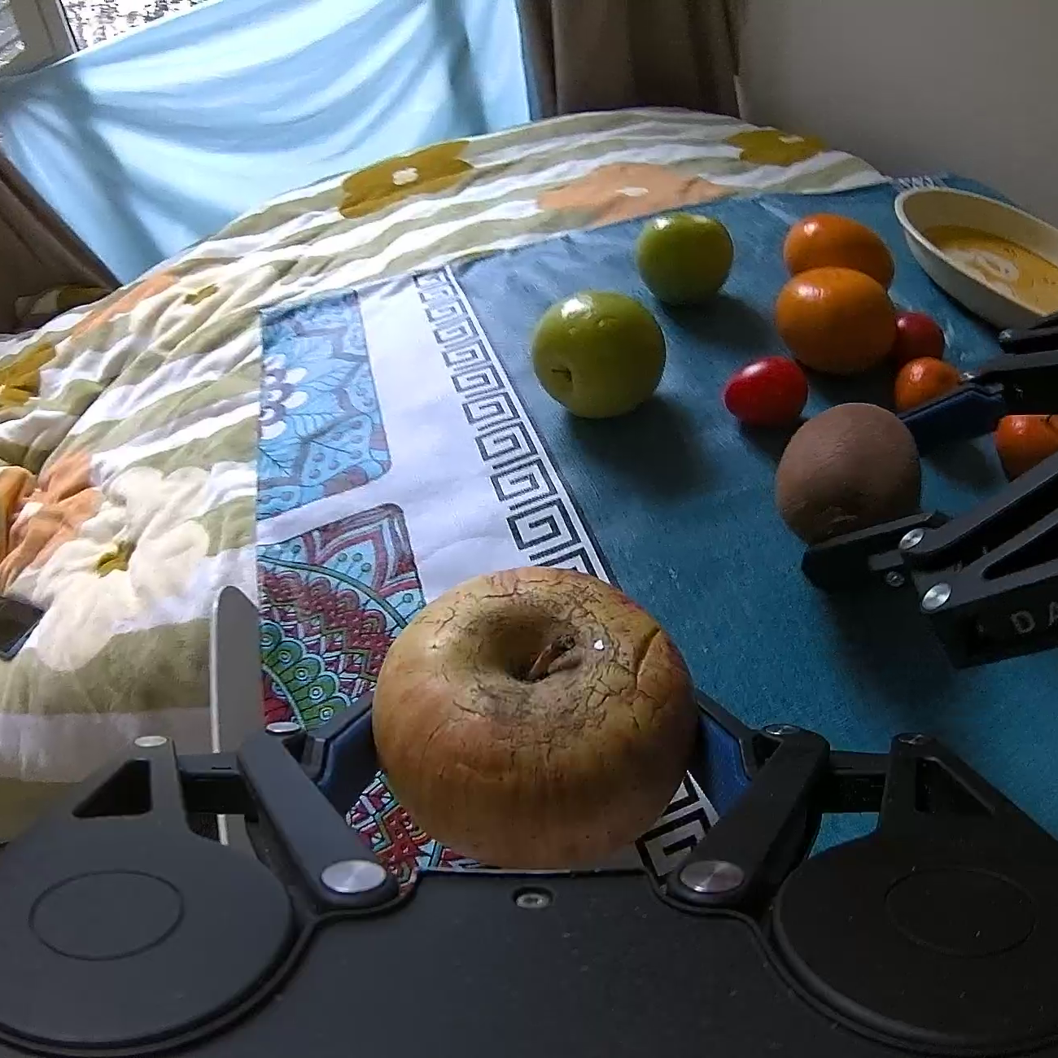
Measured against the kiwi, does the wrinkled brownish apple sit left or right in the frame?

left

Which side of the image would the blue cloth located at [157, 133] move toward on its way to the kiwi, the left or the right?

right

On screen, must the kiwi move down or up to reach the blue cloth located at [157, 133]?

up

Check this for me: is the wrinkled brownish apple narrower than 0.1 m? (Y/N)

Y

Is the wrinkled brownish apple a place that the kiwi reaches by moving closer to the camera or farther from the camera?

closer

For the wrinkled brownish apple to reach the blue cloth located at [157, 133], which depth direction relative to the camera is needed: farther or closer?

farther

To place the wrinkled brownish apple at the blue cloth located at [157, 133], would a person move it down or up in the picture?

up

